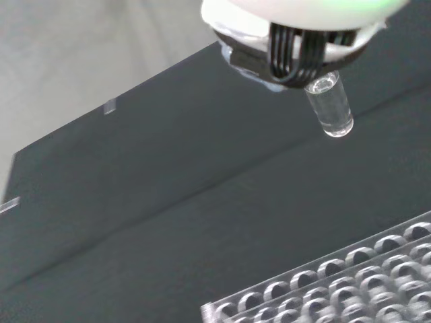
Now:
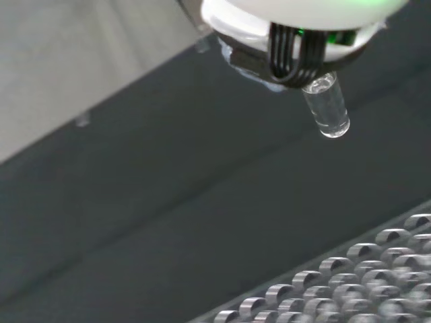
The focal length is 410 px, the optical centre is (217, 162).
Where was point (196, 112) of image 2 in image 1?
[223, 104]
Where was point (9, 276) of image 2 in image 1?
[30, 252]
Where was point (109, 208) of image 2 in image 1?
[131, 192]
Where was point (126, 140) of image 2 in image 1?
[153, 128]
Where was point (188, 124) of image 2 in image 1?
[214, 115]
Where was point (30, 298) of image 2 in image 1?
[49, 274]
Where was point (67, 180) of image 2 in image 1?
[93, 164]
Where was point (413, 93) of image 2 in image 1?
out of view
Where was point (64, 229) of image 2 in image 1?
[86, 210]
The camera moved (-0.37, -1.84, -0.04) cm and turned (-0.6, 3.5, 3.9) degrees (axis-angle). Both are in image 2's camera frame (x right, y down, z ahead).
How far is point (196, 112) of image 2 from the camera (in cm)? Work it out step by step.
Match in image 1: (223, 104)
Lens distortion: small
With the camera's turn undone = (223, 104) rotated by (0.6, -3.5, -3.9) degrees = (194, 100)
Shift in y = 100 - 112 = -12 px
Pixels from centre = 100 - 162 = -62 px
Depth = (focal length * move down - pixels from centre * move ahead) / shift = (410 * (-1.84) - (-62) * (-0.04)) / (-12) = (-754.4 - 2.48) / (-12) = -756.88 / (-12) = 63.1 cm
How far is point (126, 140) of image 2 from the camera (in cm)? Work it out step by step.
Match in image 1: (153, 128)
Lens distortion: small
With the camera's turn undone = (153, 128) rotated by (0.6, -3.5, -3.9) degrees = (125, 129)
Shift in y = 129 - 140 = -11 px
Pixels from centre = 129 - 162 = -33 px
Depth = (focal length * move down - pixels from centre * move ahead) / shift = (410 * (-1.84) - (-33) * (-0.04)) / (-11) = (-754.4 - 1.32) / (-11) = -755.72 / (-11) = 68.7 cm
